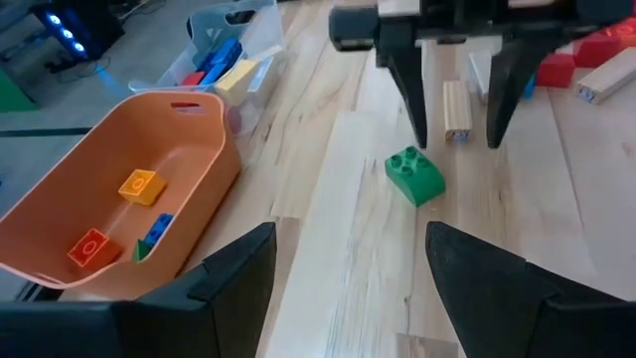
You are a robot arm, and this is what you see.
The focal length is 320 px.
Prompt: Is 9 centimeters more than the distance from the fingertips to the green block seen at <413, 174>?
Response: No

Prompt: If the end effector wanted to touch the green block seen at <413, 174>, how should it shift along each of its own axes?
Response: Right: 6.9 centimeters, down: 3.3 centimeters and forward: 16.5 centimeters

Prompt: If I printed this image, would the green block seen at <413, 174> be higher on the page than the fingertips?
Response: Yes

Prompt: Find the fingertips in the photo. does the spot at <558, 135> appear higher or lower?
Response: Higher

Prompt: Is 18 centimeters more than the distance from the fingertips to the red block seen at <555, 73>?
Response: No

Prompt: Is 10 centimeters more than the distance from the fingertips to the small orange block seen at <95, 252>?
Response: No

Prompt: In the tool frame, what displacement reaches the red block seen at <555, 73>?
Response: Right: 22.3 centimeters, up: 4.9 centimeters and forward: 24.1 centimeters

